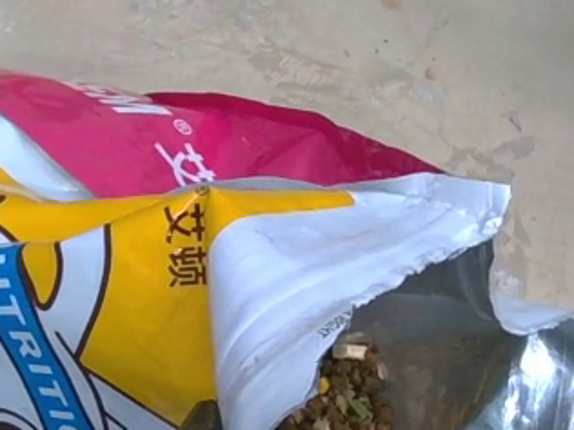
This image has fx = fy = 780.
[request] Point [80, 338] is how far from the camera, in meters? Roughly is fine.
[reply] 0.16
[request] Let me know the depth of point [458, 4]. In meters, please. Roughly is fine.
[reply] 0.52
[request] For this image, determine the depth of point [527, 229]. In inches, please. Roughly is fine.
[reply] 20
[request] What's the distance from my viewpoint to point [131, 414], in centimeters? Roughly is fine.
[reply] 16
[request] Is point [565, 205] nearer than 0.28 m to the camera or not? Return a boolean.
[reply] false
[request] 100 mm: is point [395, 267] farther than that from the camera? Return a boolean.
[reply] true
